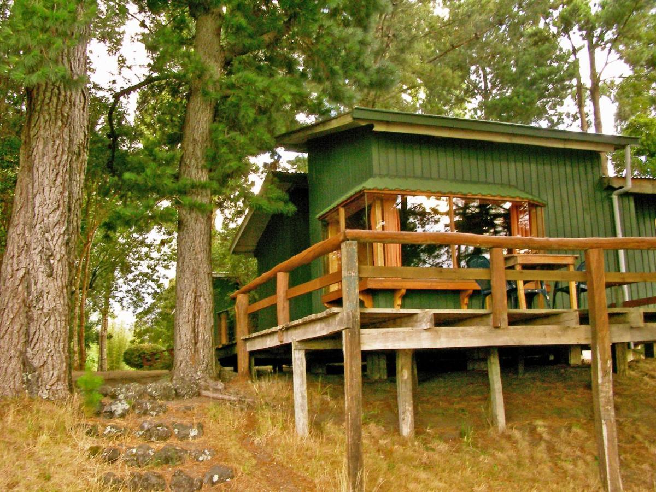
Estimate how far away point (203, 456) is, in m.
7.074
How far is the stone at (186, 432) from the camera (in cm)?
763.3
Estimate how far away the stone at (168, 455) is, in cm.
693.0
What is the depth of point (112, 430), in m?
7.398
